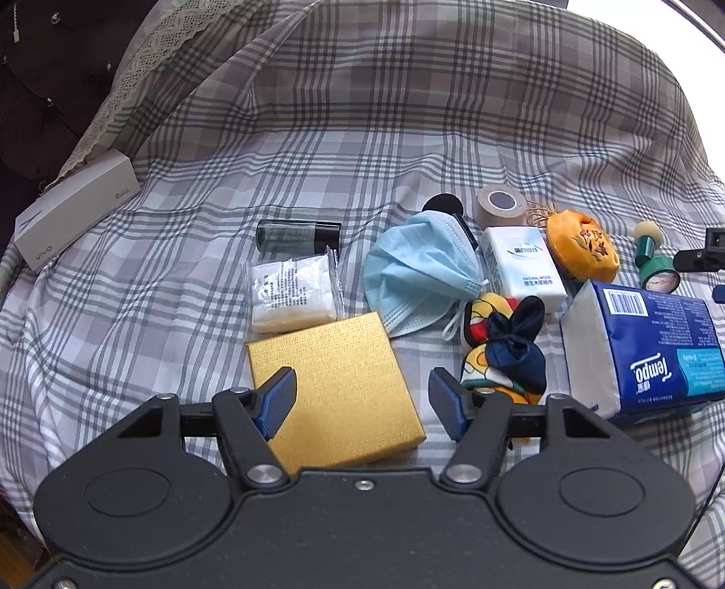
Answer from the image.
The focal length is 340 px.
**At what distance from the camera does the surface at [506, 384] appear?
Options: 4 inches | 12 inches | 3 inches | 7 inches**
7 inches

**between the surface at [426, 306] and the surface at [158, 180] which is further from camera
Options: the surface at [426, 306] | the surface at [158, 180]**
the surface at [158, 180]

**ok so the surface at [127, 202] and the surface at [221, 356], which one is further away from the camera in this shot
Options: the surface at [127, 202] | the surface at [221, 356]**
the surface at [127, 202]

